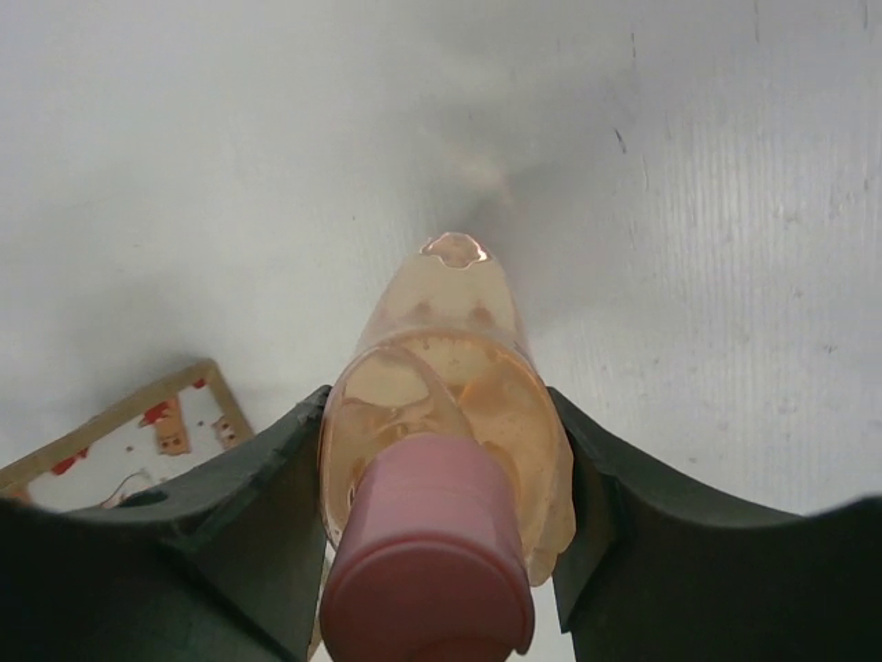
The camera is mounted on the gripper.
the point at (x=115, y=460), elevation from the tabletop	9 cm
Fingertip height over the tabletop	15 cm
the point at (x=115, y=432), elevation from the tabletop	8 cm
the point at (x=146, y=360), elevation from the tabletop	0 cm
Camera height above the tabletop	28 cm
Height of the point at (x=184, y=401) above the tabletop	3 cm
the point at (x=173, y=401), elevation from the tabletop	4 cm
